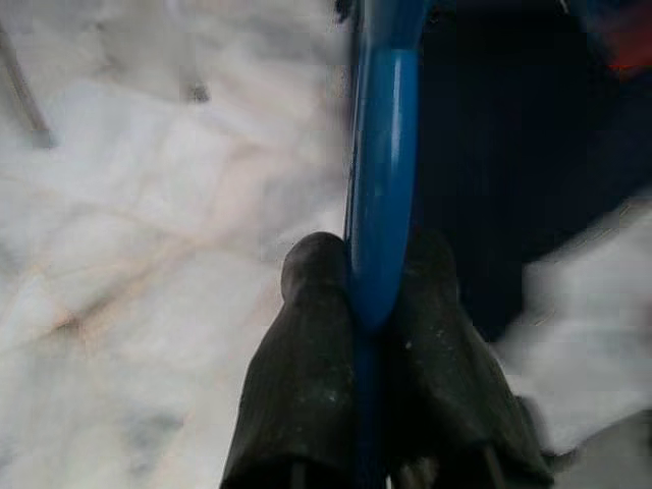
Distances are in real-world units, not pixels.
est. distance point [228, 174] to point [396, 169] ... 81 cm
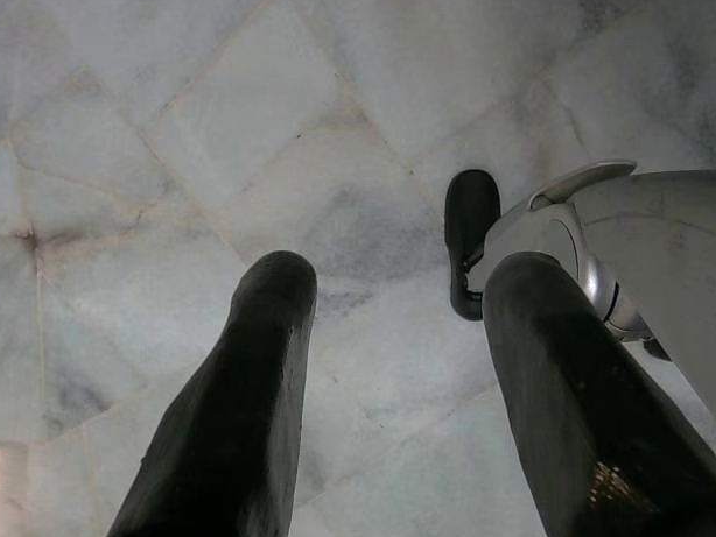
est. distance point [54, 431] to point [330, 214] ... 51 cm
